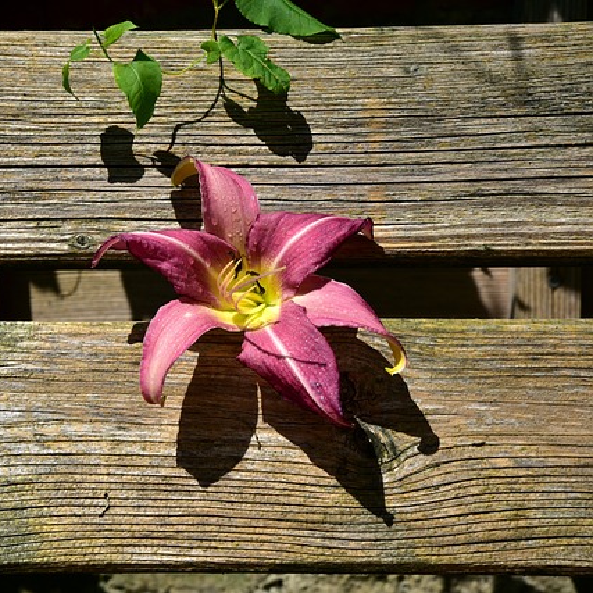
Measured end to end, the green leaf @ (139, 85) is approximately 0.031 meters.
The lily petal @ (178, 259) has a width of 0.024 meters.
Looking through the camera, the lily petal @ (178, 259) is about 0.547 meters away.
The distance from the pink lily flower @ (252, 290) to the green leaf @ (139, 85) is 0.096 meters.
